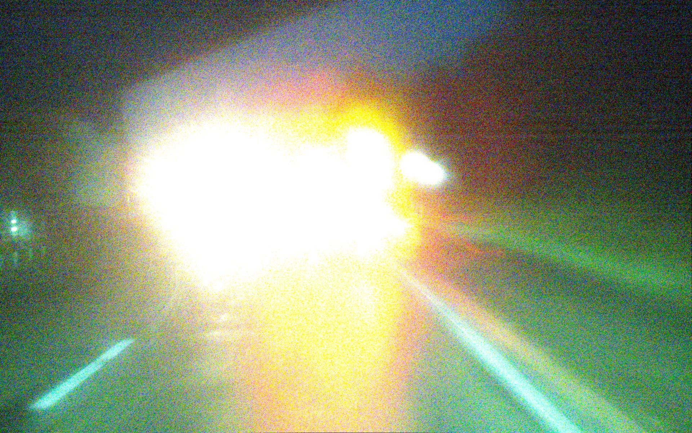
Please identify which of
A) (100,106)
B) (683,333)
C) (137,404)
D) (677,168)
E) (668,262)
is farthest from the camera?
(100,106)

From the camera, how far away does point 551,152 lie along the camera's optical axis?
4829 cm

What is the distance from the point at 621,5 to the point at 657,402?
27230 mm

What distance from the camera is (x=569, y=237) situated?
92.1 feet

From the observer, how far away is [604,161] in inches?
1378

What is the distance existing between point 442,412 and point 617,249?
15468mm

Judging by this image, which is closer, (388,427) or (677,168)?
(388,427)

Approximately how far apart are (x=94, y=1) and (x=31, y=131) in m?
28.1

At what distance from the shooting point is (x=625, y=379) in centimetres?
910

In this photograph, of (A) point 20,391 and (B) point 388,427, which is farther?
(A) point 20,391

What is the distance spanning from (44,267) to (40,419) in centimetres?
1851

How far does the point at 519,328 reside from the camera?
41.2 feet

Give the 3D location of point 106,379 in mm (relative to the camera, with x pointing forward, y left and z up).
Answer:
(10172, 1954, -1368)

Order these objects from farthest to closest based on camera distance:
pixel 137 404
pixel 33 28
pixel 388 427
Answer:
pixel 33 28 > pixel 137 404 > pixel 388 427

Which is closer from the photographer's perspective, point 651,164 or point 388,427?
point 388,427

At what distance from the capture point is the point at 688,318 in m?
12.8

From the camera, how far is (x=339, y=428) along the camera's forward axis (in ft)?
25.3

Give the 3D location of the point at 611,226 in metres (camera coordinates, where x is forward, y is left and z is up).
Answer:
(29.11, -6.31, -0.33)

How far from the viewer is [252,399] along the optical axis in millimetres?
8591

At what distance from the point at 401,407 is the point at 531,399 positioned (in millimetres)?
1171

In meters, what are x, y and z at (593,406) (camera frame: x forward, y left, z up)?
(8.46, -1.71, -1.32)

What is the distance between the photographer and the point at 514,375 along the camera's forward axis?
10.1m

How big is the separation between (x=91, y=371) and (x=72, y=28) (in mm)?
21189
